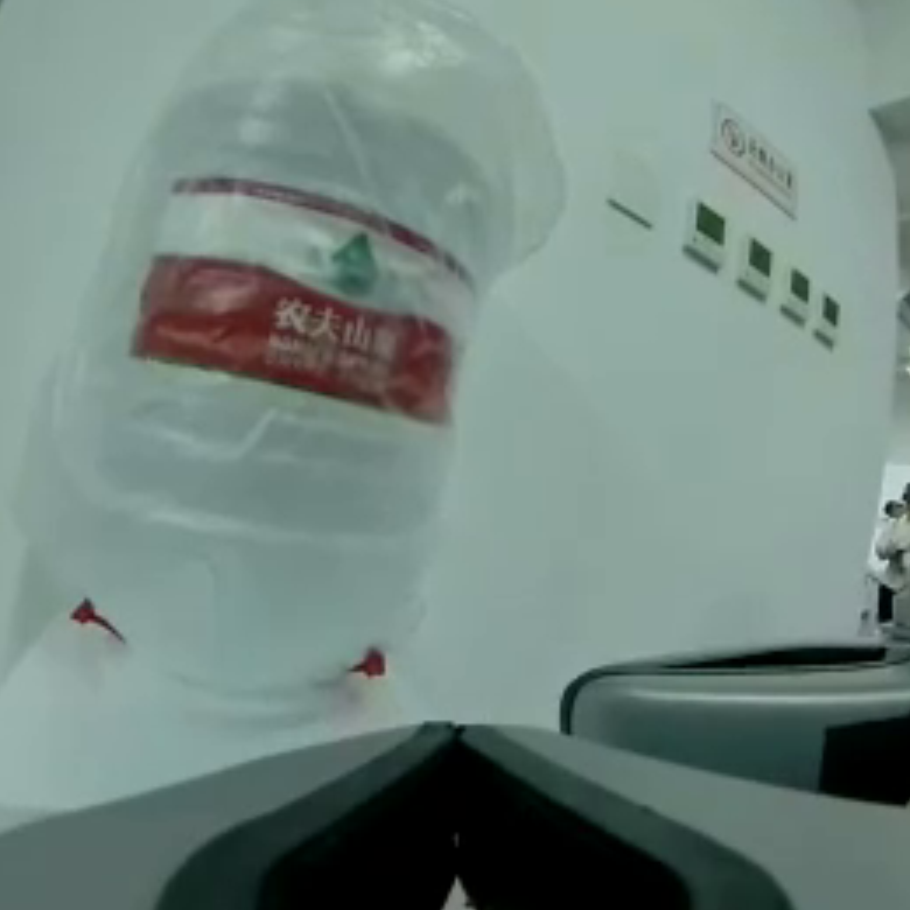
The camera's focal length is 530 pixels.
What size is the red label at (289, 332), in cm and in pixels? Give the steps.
True size ≈ 16.7 cm
Endpoints: (141, 298), (451, 369)
Size in the image = √((451 − 141)² + (369 − 298)²) = 318 px
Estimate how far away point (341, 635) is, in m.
0.306
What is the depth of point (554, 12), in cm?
56.1
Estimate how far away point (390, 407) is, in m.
0.271
